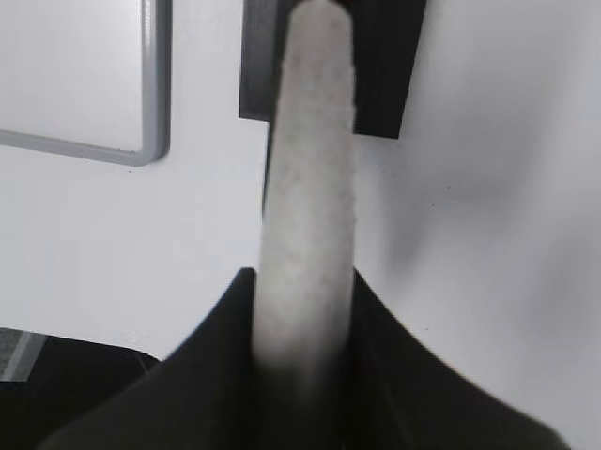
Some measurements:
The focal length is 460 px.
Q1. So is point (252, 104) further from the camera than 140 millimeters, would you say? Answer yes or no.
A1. yes

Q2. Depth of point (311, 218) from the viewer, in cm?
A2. approximately 8.1 centimeters

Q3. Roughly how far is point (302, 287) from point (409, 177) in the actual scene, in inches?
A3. approximately 6.5 inches

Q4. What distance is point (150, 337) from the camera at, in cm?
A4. approximately 29.0 centimeters

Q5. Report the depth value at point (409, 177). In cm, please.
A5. approximately 23.3 centimeters

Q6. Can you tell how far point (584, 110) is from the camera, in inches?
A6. approximately 8.4 inches

